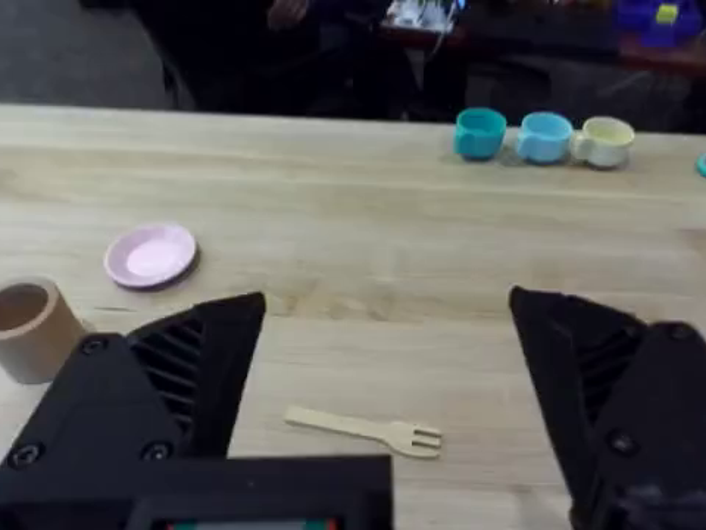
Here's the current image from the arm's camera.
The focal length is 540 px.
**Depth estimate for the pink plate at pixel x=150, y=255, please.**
It's roughly 49.4 cm from the lens.

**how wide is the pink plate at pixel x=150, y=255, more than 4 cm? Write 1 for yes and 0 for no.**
1

